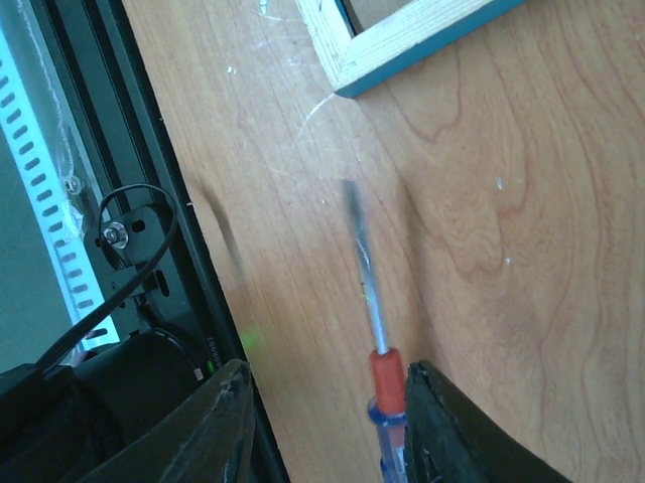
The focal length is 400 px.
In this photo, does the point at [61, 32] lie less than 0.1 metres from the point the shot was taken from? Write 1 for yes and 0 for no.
0
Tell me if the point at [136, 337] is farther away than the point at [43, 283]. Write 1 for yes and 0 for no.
0
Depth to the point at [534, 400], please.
Maybe 0.166 metres.
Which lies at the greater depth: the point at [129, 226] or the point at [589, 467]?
My answer is the point at [129, 226].
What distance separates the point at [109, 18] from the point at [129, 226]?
roughly 0.116 metres
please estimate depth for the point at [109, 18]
That's 0.214 metres.
